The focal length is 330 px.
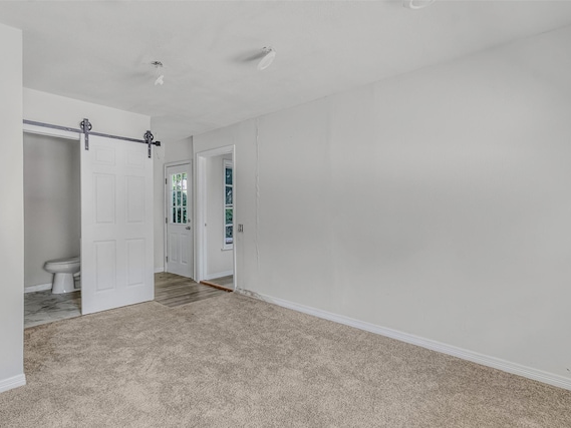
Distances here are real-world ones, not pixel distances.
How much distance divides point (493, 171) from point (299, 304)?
2363mm

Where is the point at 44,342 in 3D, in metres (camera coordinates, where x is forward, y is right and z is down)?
(2.92, -2.11, 1.13)

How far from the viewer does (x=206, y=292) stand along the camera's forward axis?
470 cm

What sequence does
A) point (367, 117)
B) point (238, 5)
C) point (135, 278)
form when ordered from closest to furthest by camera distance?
point (238, 5) < point (367, 117) < point (135, 278)

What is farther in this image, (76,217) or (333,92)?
(76,217)

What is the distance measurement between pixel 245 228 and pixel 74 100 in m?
2.40

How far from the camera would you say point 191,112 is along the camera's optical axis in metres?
4.06

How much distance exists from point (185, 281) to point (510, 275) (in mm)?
4431

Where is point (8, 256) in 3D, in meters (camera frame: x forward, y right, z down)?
(2.16, -1.80, 0.27)

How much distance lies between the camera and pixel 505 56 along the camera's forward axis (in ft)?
7.95

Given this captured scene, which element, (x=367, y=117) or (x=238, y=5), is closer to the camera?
(x=238, y=5)

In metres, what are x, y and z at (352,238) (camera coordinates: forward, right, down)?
(3.33, 0.67, 0.24)

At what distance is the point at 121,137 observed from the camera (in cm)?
393

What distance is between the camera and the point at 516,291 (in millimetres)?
2383

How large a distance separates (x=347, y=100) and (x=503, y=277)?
209cm

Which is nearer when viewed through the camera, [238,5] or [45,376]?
[238,5]

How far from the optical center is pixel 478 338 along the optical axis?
8.37ft

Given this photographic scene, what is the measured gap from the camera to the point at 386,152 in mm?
3068

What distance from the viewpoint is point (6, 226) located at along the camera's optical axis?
85.0 inches

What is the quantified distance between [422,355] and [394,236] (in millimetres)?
1005

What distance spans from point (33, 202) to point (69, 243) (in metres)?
0.75

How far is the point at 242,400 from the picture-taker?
6.72 feet

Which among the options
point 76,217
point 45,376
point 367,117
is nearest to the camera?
point 45,376
